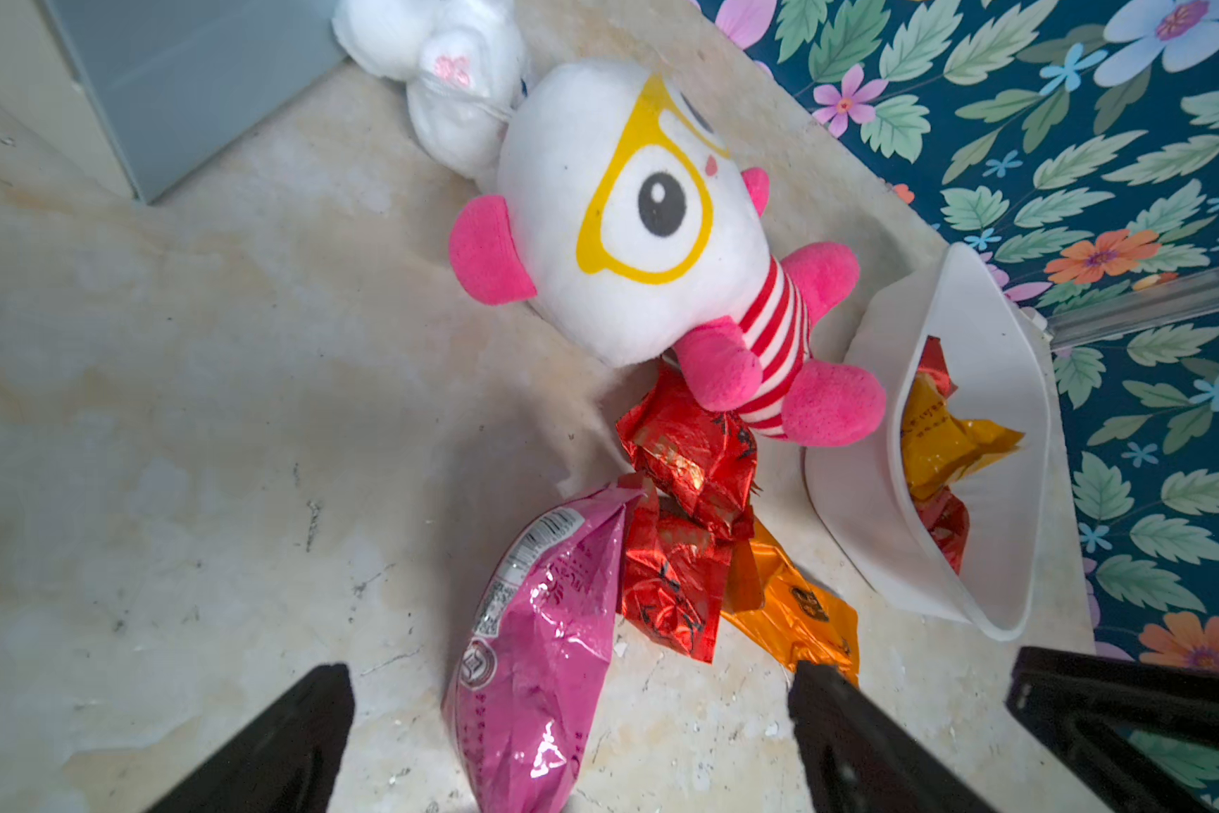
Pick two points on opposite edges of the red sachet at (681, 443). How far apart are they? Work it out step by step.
Actual size ≈ 6.8 cm
Endpoints: (634, 408), (749, 493)
Apparent size = √((749 − 634)² + (493 − 408)²) = 143 px
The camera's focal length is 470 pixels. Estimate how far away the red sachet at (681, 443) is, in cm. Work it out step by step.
Depth = focal length × actual size / apparent size = 470 × 6.8 / 143 = 22.3 cm
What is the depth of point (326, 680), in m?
0.09
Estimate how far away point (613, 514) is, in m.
0.17
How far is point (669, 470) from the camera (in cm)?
22.0
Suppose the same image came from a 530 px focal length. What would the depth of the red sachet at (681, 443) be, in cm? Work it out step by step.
Depth = focal length × actual size / apparent size = 530 × 6.8 / 143 = 25.2 cm
